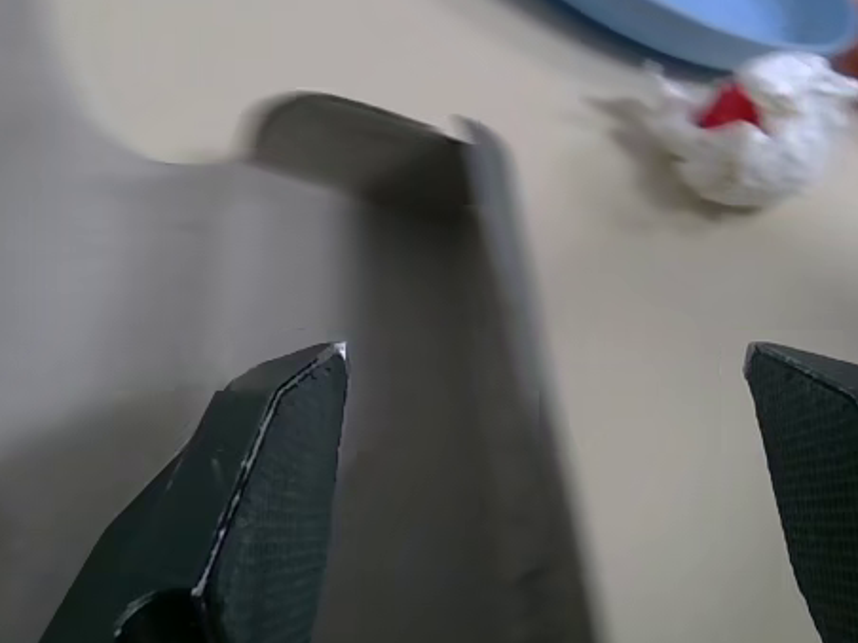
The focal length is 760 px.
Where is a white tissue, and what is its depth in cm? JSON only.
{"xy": [737, 165], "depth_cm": 22.0}
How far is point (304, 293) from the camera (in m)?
0.15
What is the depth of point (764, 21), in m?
0.34
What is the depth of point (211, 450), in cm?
7.1
